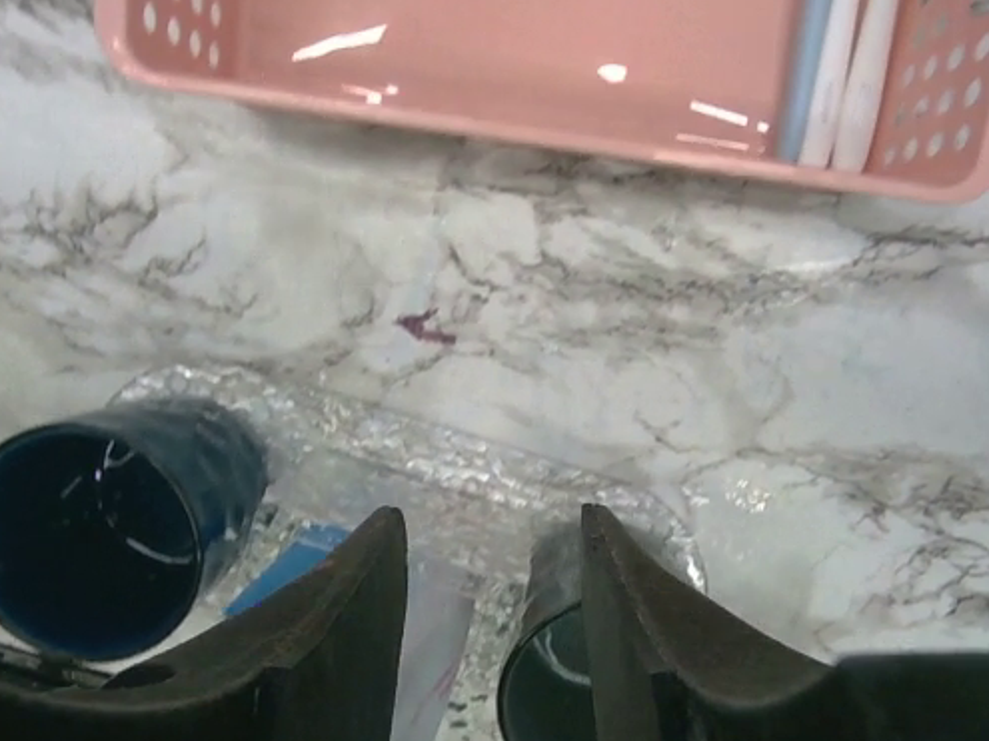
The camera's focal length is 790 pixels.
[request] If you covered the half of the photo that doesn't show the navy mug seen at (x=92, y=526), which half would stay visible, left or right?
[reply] left
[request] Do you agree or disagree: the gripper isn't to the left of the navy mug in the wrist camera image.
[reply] agree
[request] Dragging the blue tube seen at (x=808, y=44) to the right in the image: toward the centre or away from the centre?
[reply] away from the centre
